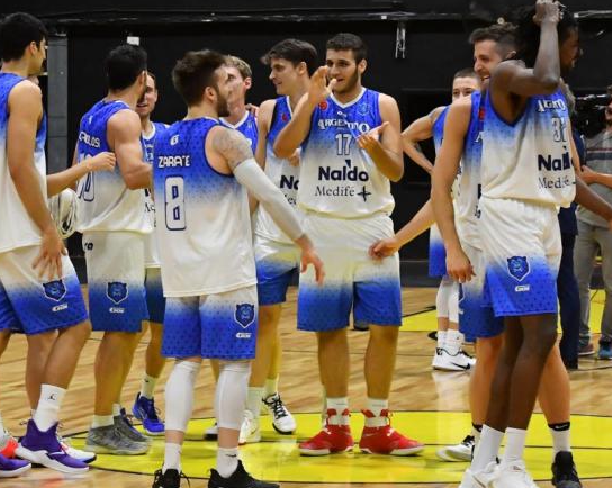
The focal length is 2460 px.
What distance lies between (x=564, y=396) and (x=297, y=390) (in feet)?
16.1

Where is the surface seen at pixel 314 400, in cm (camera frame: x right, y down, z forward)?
(5, 90, 1415)

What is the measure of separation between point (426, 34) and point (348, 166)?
17985mm

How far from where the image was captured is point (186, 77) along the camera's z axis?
33.1 ft

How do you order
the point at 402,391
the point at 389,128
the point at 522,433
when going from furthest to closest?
the point at 402,391, the point at 389,128, the point at 522,433

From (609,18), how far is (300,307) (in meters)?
17.6

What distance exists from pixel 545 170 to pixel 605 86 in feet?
63.7

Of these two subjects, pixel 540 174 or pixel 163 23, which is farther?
pixel 163 23

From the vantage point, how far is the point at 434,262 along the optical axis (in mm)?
16638

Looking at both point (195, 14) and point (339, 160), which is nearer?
point (339, 160)

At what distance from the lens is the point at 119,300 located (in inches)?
457

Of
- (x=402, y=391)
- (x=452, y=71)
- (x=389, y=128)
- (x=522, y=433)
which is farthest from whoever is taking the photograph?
(x=452, y=71)

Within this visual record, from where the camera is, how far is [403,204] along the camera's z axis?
29642mm

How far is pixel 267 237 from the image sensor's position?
1237cm

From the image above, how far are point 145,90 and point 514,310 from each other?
133 inches

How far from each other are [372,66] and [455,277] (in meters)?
19.8

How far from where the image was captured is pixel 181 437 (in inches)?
388

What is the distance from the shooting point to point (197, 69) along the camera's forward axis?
10052 millimetres

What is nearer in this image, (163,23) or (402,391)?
(402,391)

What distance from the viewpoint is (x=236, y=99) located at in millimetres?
12106

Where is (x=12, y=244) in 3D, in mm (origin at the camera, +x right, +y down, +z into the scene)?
(-1241, 2, 10424)

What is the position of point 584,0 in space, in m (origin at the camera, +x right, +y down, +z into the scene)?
(3.18, -2.79, 28.17)

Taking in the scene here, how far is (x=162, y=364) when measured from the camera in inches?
500
